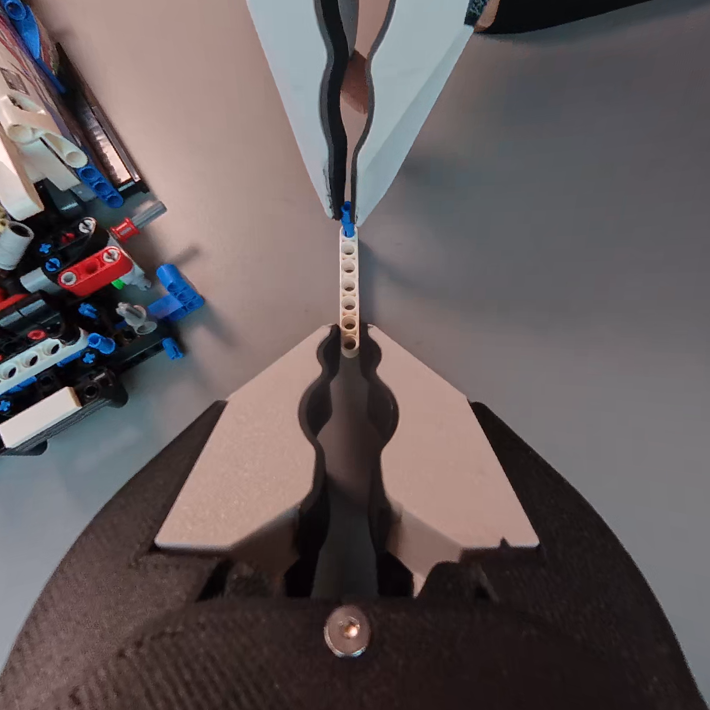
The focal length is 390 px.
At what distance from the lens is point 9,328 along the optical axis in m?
0.127

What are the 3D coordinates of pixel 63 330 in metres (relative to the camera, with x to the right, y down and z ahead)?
(-0.099, -0.008, 0.130)

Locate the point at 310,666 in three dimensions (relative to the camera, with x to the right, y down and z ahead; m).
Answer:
(-0.005, 0.038, 0.046)

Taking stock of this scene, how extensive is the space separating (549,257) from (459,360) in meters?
0.060

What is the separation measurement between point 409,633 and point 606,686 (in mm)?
23

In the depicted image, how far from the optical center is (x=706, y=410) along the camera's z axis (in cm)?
14.6

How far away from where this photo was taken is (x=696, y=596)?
12.8cm

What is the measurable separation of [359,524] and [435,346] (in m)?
0.073

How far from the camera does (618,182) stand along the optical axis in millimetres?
174

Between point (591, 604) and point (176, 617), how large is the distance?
0.193 ft

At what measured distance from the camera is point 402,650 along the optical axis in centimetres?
4.7

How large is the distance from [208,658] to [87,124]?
224 millimetres

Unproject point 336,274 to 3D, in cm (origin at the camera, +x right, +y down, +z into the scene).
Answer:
(-0.8, -3.4, 16.5)

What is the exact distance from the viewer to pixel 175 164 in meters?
0.182

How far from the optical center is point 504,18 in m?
0.193

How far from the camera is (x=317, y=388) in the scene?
0.331ft

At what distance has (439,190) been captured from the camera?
6.91 inches
